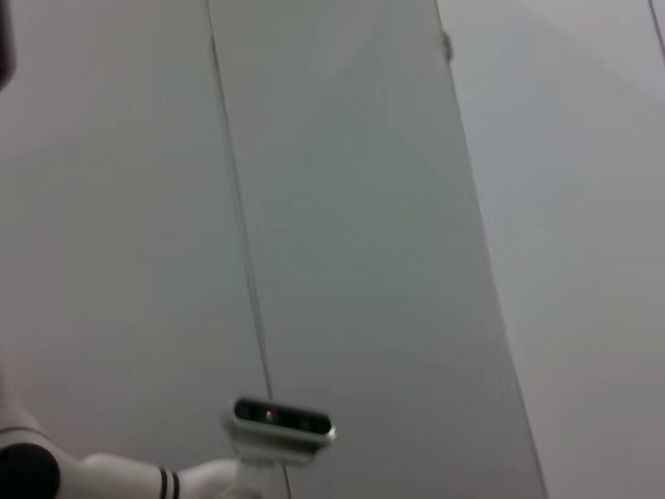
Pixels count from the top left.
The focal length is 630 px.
Question: Which one is deeper in the image, the surface at (539, 483) or the surface at (614, 260)? Return JSON.
Answer: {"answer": "surface at (539, 483)"}

Question: Depth to the surface at (27, 200), please. In mm, please. No need to be exact. Return JSON.
Answer: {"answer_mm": 759}

Question: So how far away from us is the surface at (397, 171) in this picture? In mm, please. No need to be exact. Return JSON.
Answer: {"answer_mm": 964}

